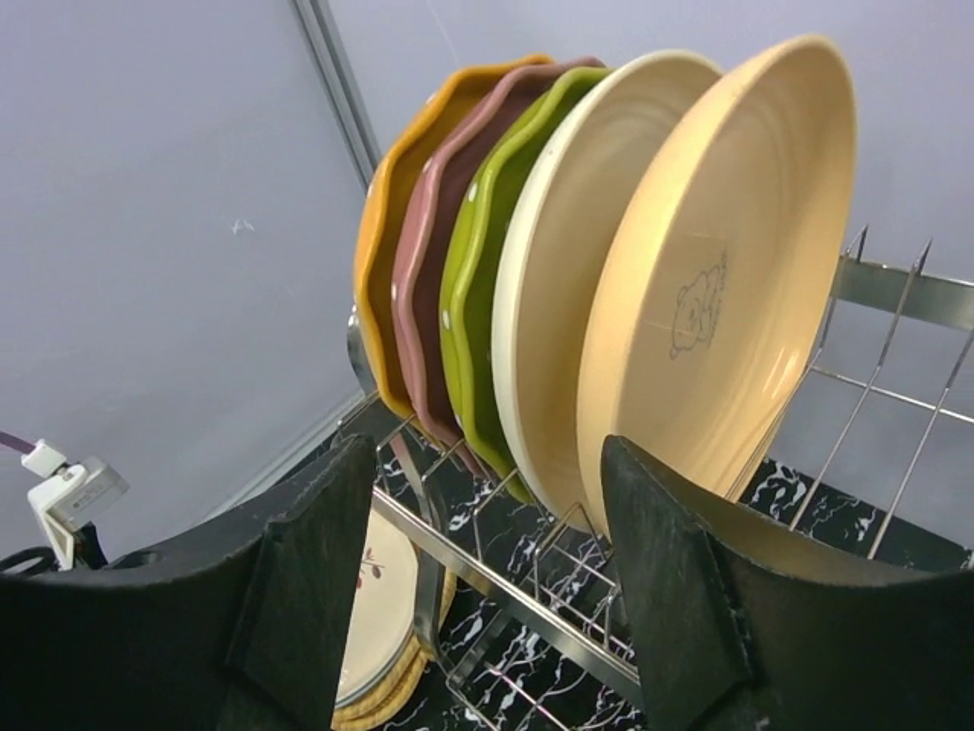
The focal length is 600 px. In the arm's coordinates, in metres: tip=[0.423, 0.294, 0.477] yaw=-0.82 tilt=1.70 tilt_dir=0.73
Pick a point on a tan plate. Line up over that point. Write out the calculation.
Tan plate: at (779, 163)
Going straight down, the gripper lands at: (543, 621)
Error right in the picture ≈ 0.115 m
Error up in the picture ≈ 0.124 m
Picture right, in the arm's axes = (cos(yaw), sin(yaw)) = (cos(-0.82), sin(-0.82)) = (0.682, -0.731)
Picture up, in the arm's axes = (-sin(yaw), cos(yaw)) = (0.731, 0.682)
Move = error right * picture right + error up * picture up = 0.115 * (0.682, -0.731) + 0.124 * (0.731, 0.682) = (0.169, 0.001) m
New position = tip + move = (0.423, 0.294) + (0.169, 0.001) = (0.592, 0.295) m
Distance to move = sqrt(0.169^2 + 0.001^2) = 0.169 m
Already lined up (within 0.02 m)? 0.169 >= 0.02, so no
